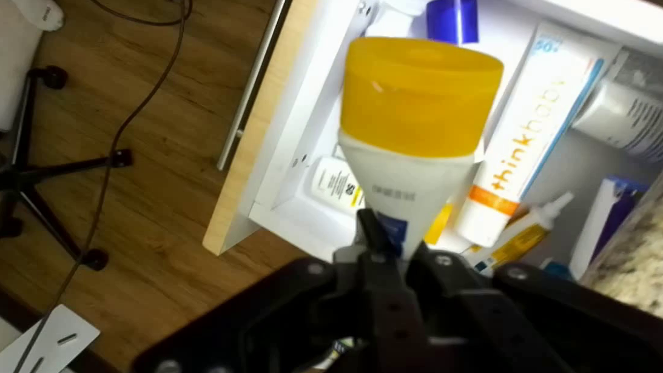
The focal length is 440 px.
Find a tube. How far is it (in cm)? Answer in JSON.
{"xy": [566, 63], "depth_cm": 30.9}
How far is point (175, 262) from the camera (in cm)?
149.3
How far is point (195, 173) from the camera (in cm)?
139.7
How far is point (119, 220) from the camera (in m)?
1.539
